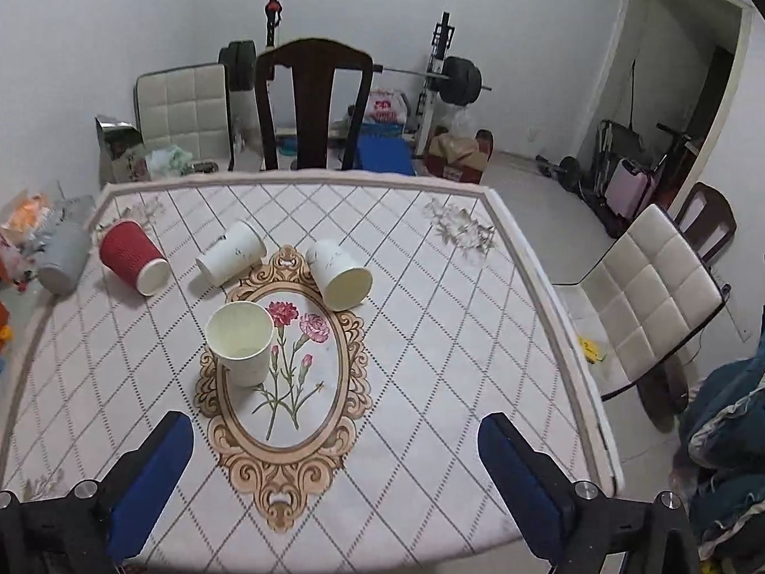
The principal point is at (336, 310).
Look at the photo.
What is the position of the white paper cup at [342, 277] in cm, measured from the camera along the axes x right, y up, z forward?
[1.0, 4.8, 43.5]
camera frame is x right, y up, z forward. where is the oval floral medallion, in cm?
[-5.8, -13.4, 37.2]
